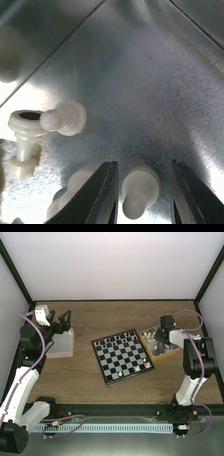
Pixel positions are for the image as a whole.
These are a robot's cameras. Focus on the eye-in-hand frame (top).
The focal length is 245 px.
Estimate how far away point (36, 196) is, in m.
0.113
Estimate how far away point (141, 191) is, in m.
0.099
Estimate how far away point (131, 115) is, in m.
0.110
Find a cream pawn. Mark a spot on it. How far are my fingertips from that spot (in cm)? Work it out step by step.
Where the fingertips would meet: pixel (143, 176), depth ~ 9.5 cm
Cream pawn: pixel (139, 191), depth ~ 9.8 cm
Forward = object depth - fingertip depth = 9.8 - 9.5 = 0.3 cm
Right of the fingertips ~ -0.1 cm
Down from the fingertips ~ 0.7 cm
Straight-line distance = sqrt(forward**2 + right**2 + down**2) = sqrt(0.3**2 + (-0.1)**2 + 0.7**2) = 0.8 cm
